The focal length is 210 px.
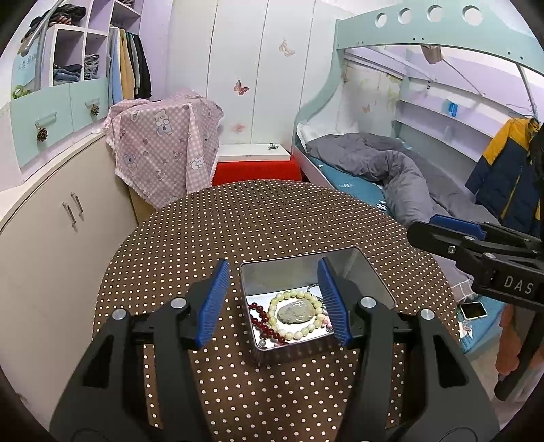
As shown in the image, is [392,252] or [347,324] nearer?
[347,324]

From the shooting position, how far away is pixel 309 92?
158.9 cm

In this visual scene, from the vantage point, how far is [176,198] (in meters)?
1.05

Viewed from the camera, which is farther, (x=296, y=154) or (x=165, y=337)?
(x=296, y=154)

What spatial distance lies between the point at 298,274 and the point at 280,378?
0.404 ft

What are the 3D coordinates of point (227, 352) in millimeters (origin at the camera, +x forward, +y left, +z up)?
(180, 48, -148)

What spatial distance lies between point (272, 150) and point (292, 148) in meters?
0.28

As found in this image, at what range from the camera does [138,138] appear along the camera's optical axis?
0.85m

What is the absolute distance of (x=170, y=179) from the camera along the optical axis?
99.4cm

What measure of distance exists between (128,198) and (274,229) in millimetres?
1106

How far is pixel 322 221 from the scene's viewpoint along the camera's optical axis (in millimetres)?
384

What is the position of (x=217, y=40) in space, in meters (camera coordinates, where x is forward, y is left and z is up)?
(1.169, 0.426, 1.295)

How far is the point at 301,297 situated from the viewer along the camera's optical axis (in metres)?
0.24

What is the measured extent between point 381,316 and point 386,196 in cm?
117.1

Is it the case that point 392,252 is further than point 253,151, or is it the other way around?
point 253,151

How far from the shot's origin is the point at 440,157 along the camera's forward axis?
1.39 meters

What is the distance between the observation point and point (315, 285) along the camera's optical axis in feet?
0.86

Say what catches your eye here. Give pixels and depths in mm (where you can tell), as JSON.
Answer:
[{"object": "round brown polka-dot table", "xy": [272, 218], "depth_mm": 380}, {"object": "pale green bead bracelet", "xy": [308, 332]}, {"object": "grey duvet", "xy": [391, 170], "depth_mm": 1075}, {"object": "shiny metal tin", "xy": [369, 277], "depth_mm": 214}, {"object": "jade pendant", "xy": [294, 311], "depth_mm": 222}, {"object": "dark red bead bracelet", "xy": [265, 318]}]
